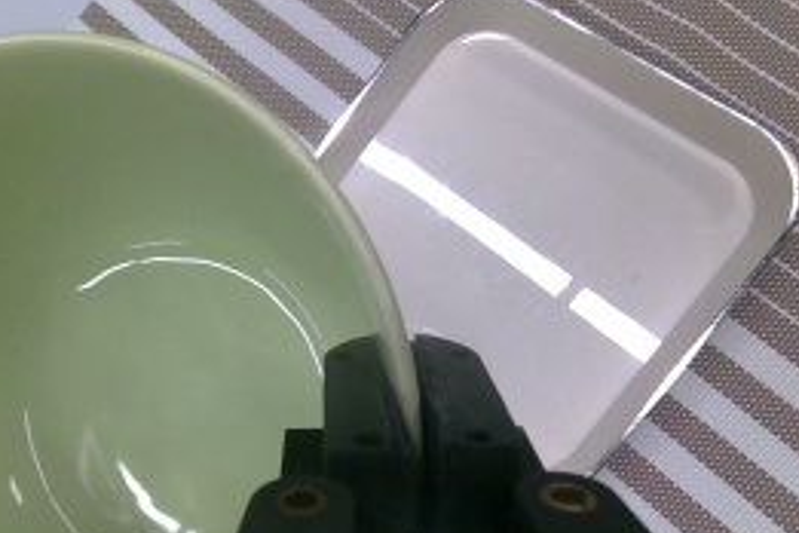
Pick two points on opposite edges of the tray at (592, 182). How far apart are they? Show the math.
True size ~ 16.2 cm
Opposite edges: (377, 71), (705, 337)
Apparent size = sqrt((705 - 377)**2 + (337 - 71)**2) = 422 px
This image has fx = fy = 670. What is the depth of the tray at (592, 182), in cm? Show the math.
Distance from the camera = focal length * true size / apparent size = 670 * 16.2 / 422 = 25.7 cm
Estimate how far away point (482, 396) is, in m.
0.088
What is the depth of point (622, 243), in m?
0.242
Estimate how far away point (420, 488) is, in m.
0.085
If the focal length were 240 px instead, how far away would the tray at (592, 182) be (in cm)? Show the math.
Distance from the camera = focal length * true size / apparent size = 240 * 16.2 / 422 = 9.2 cm
